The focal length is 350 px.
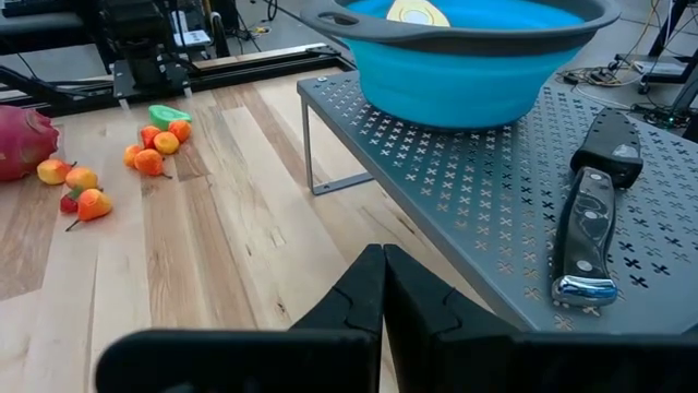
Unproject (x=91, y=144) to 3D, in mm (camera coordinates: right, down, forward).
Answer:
(-387, -80, 522)

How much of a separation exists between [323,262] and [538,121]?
0.224 meters

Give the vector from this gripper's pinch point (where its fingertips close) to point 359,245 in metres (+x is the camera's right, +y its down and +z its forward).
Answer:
(-0.001, 0.029, 0.252)

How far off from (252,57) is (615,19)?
0.718 meters

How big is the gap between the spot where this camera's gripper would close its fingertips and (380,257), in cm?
1.8

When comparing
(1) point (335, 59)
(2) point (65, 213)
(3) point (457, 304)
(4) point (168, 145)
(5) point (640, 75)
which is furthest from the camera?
(5) point (640, 75)

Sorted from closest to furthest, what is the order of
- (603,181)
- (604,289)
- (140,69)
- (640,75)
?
1. (604,289)
2. (603,181)
3. (140,69)
4. (640,75)

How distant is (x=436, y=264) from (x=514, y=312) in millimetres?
196

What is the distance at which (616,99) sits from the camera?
2534mm

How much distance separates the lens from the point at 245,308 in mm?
304

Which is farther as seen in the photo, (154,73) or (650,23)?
(650,23)

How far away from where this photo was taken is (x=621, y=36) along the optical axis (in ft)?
10.187

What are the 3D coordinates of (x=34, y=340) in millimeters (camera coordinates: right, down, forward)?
(-254, 114, 281)

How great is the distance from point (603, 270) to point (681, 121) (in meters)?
3.010

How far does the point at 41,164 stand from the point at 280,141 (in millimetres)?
297

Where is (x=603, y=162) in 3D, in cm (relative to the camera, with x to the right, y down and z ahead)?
(14.9, -2.1, 20.5)

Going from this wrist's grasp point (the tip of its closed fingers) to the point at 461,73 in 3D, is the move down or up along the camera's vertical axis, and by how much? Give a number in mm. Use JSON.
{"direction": "up", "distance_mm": 93}

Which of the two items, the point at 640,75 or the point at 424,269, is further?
the point at 640,75

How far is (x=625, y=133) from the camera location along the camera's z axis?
9.20 inches

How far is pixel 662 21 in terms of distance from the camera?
2.857m

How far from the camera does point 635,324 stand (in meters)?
0.139

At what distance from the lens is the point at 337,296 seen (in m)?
0.069

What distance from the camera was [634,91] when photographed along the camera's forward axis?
8.635 ft

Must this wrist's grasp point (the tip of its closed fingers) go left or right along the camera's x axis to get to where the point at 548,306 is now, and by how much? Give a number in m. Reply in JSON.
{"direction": "right", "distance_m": 0.073}

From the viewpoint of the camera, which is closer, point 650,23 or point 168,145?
point 168,145

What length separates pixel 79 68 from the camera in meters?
0.940

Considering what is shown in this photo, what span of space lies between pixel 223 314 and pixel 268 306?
0.127 feet
